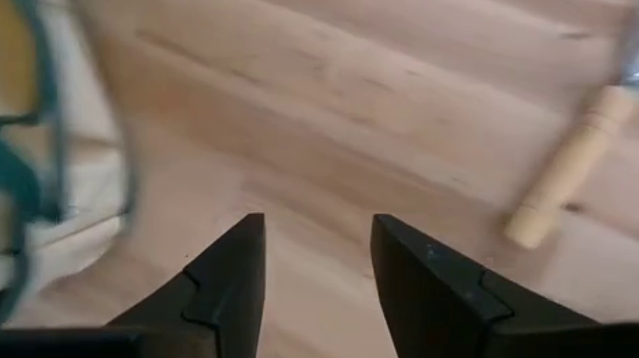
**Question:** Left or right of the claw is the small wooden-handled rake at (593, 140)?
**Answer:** right

